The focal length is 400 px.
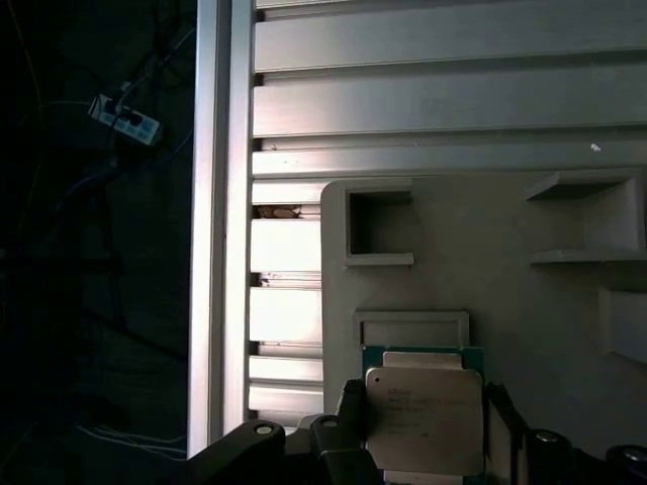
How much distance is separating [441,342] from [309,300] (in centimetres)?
7.4

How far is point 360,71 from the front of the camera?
22.4cm

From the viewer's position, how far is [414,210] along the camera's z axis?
0.692 ft

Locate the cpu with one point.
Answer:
(423, 408)

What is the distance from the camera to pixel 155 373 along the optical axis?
3.322 ft

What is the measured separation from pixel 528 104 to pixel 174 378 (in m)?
1.010

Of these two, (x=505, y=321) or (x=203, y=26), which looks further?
(x=203, y=26)

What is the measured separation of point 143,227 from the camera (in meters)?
1.033

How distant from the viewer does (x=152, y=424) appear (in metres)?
1.011

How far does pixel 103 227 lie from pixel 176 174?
9.77 inches

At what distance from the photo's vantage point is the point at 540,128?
20.5 centimetres

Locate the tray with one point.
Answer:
(567, 302)

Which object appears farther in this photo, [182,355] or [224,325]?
[182,355]

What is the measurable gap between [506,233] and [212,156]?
16.9cm

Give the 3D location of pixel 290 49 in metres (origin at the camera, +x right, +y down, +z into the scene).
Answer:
(-0.018, -0.118, 0.233)

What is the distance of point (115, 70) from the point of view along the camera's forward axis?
106.7 centimetres

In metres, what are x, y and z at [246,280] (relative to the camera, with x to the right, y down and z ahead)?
(-0.044, 0.017, 0.233)

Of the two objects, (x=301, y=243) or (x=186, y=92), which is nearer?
(x=301, y=243)

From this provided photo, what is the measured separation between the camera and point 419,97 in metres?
0.217
